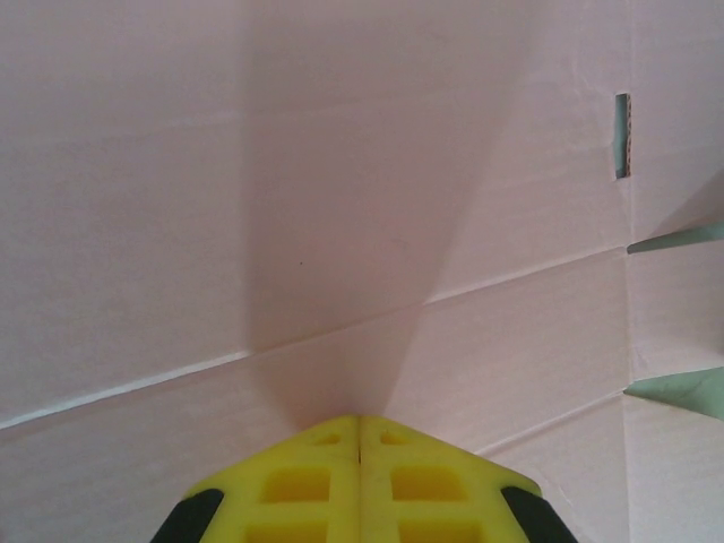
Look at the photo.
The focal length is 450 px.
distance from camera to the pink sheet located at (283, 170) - 8 centimeters
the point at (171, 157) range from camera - 8 centimeters
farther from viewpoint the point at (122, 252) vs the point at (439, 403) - the point at (439, 403)
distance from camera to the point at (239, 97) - 8 centimeters
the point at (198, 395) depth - 8 centimeters
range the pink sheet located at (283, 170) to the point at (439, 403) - 6 centimeters
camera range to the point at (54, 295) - 7 centimeters
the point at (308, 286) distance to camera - 9 centimeters
